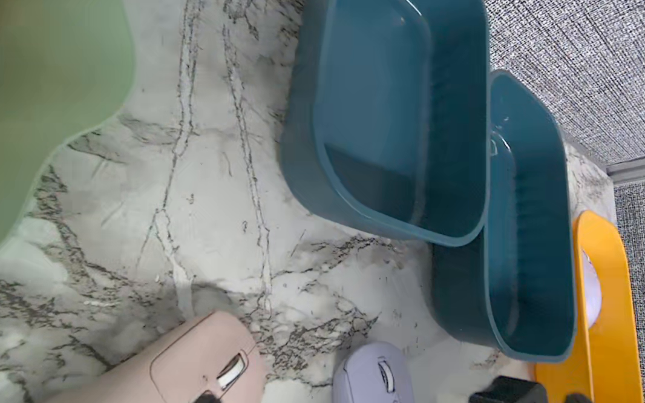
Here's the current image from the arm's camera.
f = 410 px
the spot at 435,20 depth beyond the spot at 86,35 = 0.19 meters.
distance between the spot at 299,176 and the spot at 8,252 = 0.13 meters.
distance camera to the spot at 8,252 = 0.19 meters.
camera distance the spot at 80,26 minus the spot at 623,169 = -0.54 meters.
